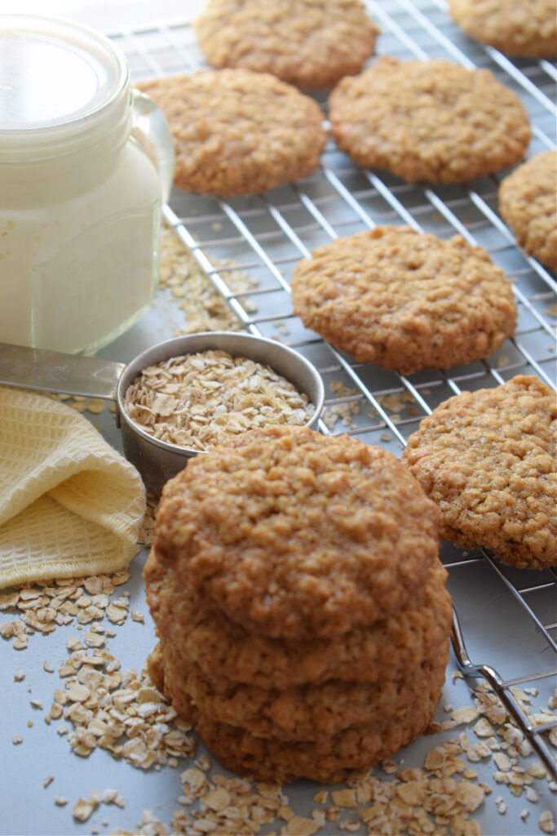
Operator: Of the point at [355, 693] and the point at [0, 548], which sits deeper in the scene?
Robot: point at [0, 548]
Operator: Of the oatmeal cookie at [293, 654] and the point at [170, 309], which sits deeper in the scene?
Robot: point at [170, 309]
Operator: Check: the point at [254, 616] nearer than 51 cm to camera? Return a boolean.
Robot: true
Operator: If you measured straight from the point at [0, 548] to the oatmeal cookie at [293, 654] with a ruler, what would you get? Report lengths in centimetres. Number only.
Robot: 11.7
